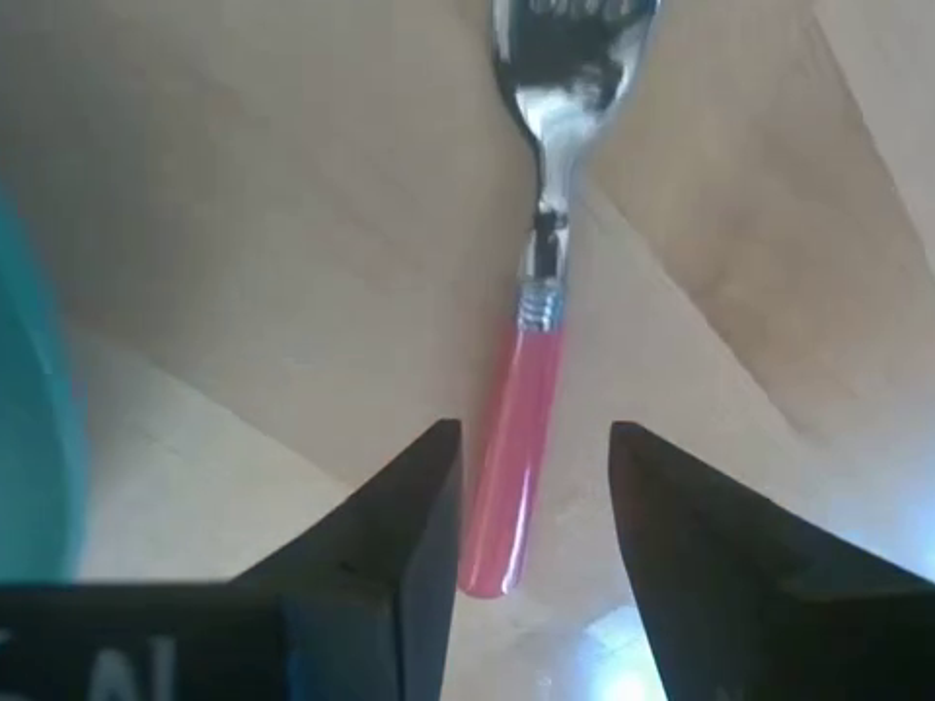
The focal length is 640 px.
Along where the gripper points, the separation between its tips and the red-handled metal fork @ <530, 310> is 33 millimetres.
